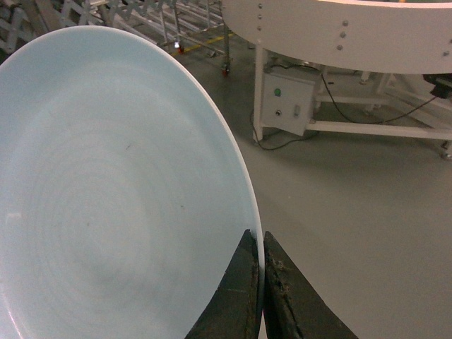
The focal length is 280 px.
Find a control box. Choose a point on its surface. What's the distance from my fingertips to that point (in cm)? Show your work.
Where the fingertips would meet: at (255, 240), depth: about 10.1 cm
Control box: at (291, 87), depth: about 139.9 cm
Ahead = object depth - fingertip depth = 139.9 - 10.1 = 129.8 cm
Right of the fingertips: about 29.1 cm
Down from the fingertips: about -46.1 cm
Total distance = sqrt(ahead^2 + right^2 + down^2) = sqrt(129.8^2 + 29.1^2 + (-46.1)^2) = 140.8 cm
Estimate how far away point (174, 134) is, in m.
0.113
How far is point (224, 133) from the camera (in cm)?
9.2
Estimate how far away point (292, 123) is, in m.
1.531
